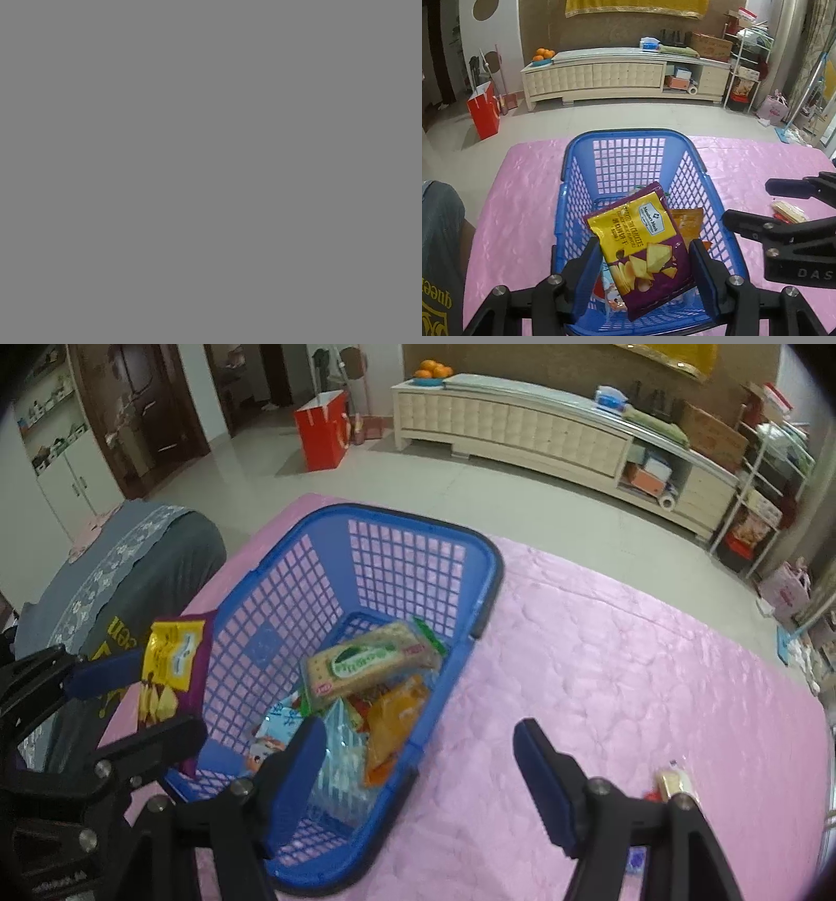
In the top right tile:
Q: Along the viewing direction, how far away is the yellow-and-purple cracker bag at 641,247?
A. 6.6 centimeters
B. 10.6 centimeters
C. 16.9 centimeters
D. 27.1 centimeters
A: B.
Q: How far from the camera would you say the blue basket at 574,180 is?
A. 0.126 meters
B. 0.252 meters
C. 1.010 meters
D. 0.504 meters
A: B.
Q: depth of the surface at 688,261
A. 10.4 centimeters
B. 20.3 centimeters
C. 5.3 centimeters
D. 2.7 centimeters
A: A.
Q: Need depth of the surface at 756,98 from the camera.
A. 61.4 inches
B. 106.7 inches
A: A.
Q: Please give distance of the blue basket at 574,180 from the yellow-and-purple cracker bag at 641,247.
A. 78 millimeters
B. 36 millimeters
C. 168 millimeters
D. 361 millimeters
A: C.
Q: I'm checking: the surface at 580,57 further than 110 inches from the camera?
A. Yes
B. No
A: B.
